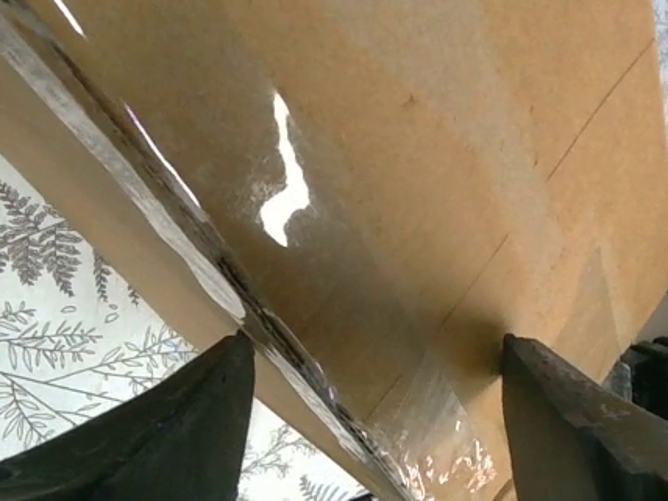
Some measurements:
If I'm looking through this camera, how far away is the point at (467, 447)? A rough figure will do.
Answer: 148 mm
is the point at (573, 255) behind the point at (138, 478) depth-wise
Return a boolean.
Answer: True
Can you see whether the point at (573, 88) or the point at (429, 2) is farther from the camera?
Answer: The point at (573, 88)
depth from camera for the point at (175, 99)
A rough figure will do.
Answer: 88 mm
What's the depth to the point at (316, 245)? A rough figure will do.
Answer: 107 mm
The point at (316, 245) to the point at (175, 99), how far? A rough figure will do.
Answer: 31 mm
